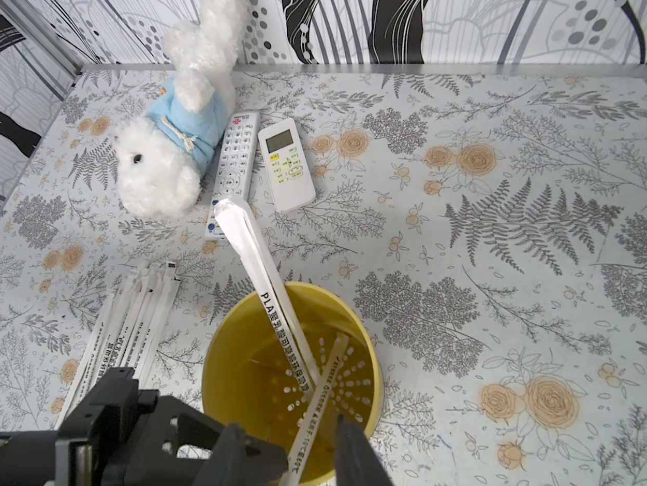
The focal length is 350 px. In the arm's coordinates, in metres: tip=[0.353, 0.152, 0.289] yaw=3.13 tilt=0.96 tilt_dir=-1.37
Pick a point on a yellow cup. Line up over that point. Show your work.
Yellow cup: at (235, 386)
Going straight down, the gripper lands at: (373, 437)
Error right in the image: about -0.088 m
Error up in the image: about 0.030 m
Image right, in the arm's axes = (cos(yaw), sin(yaw)) = (cos(3.13), sin(3.13)) = (-1.000, 0.012)
Image up, in the arm's axes = (-sin(yaw), cos(yaw)) = (-0.012, -1.000)
Move = error right * image right + error up * image up = -0.088 * (-1.000, 0.012) + 0.030 * (-0.012, -1.000) = (0.088, -0.031) m
Goal = tip + move = (0.353, 0.152) + (0.088, -0.031) = (0.441, 0.121) m
Length of the move = sqrt(0.088^2 + (-0.031)^2) = 0.093 m
Lined up to begin with (within 0.02 m)? 0.093 >= 0.02, so no
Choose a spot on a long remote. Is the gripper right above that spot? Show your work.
Long remote: at (238, 146)
Going straight down, the gripper lands at: (373, 437)
Error right in the image: about -0.147 m
Error up in the image: about 0.327 m
Image right, in the arm's axes = (cos(yaw), sin(yaw)) = (cos(3.13), sin(3.13)) = (-1.000, 0.012)
Image up, in the arm's axes = (-sin(yaw), cos(yaw)) = (-0.012, -1.000)
Move = error right * image right + error up * image up = -0.147 * (-1.000, 0.012) + 0.327 * (-0.012, -1.000) = (0.143, -0.329) m
Goal = tip + move = (0.353, 0.152) + (0.143, -0.329) = (0.496, -0.177) m
Length of the move = sqrt(0.143^2 + (-0.329)^2) = 0.359 m
Lined up (within 0.02 m)? 0.359 >= 0.02, so no
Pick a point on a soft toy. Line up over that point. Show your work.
Soft toy: at (166, 144)
Going straight down, the gripper lands at: (373, 437)
Error right in the image: about -0.212 m
Error up in the image: about 0.292 m
Image right, in the arm's axes = (cos(yaw), sin(yaw)) = (cos(3.13), sin(3.13)) = (-1.000, 0.012)
Image up, in the arm's axes = (-sin(yaw), cos(yaw)) = (-0.012, -1.000)
Move = error right * image right + error up * image up = -0.212 * (-1.000, 0.012) + 0.292 * (-0.012, -1.000) = (0.208, -0.295) m
Goal = tip + move = (0.353, 0.152) + (0.208, -0.295) = (0.561, -0.143) m
Length of the move = sqrt(0.208^2 + (-0.295)^2) = 0.361 m
Lined up to begin with (within 0.02 m)? 0.361 >= 0.02, so no
